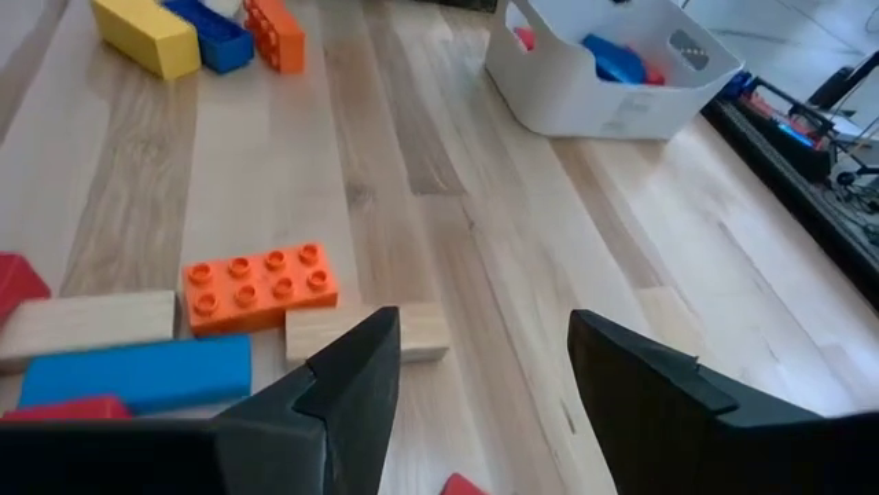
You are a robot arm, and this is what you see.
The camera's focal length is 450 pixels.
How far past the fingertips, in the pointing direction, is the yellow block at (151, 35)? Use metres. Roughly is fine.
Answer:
0.21
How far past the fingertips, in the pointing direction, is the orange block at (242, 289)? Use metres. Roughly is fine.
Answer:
0.08
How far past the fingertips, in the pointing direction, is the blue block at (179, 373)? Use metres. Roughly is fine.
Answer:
0.05
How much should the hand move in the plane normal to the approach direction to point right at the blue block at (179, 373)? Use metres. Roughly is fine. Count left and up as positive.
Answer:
+0.12, -0.05
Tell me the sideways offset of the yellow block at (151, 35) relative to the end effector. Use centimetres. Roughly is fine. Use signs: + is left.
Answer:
+20
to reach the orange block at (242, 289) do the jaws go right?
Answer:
No.
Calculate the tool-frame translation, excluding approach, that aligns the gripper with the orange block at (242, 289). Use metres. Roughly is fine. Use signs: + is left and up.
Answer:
+0.10, -0.03
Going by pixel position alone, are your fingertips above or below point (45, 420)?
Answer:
Above.
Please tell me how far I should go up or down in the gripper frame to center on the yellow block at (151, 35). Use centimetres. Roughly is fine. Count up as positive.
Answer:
+9
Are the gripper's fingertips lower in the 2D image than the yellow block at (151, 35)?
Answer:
Yes.
